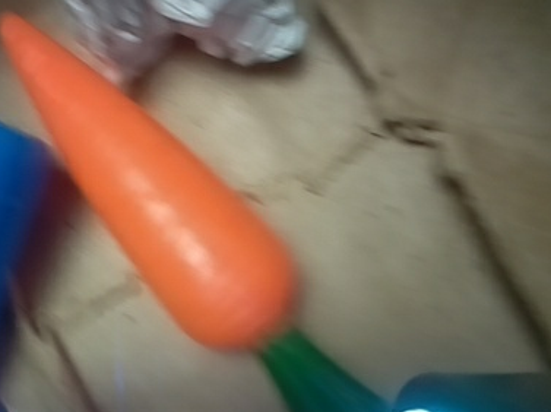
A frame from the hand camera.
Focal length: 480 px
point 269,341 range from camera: 11.5 cm.
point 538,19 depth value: 13.2 cm.
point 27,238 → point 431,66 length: 11.1 cm.
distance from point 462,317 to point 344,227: 3.5 cm.
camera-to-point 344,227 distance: 12.4 cm.
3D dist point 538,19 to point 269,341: 10.5 cm.
